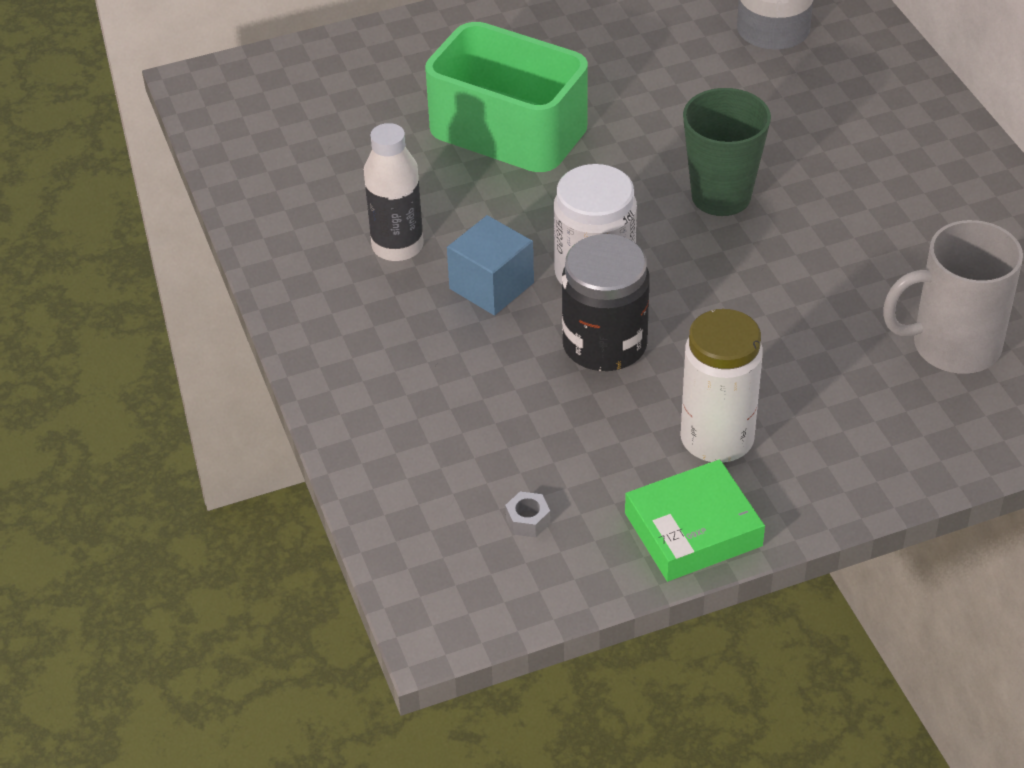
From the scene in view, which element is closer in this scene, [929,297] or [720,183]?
[929,297]

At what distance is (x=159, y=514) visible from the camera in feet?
9.35

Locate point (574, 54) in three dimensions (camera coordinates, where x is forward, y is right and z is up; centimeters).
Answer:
(191.8, 6.0, 31.8)

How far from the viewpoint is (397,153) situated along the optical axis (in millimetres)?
1760

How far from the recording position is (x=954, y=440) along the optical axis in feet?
5.49

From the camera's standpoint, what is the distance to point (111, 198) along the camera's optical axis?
3.32m

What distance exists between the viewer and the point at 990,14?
190.7cm

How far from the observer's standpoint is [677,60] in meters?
2.03

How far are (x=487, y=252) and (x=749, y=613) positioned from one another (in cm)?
109.1

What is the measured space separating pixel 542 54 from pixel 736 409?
49.7 centimetres

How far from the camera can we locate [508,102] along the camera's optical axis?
1872mm

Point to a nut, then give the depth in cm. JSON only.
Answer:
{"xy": [526, 505], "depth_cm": 162.7}

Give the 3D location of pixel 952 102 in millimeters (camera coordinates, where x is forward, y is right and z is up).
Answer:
(1975, 438, 280)

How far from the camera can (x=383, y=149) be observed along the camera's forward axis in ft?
5.75

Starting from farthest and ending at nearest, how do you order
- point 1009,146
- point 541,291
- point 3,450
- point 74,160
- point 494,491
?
1. point 74,160
2. point 3,450
3. point 1009,146
4. point 541,291
5. point 494,491

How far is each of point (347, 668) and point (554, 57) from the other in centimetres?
104.4

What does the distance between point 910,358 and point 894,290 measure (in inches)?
3.33

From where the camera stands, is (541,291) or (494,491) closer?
(494,491)
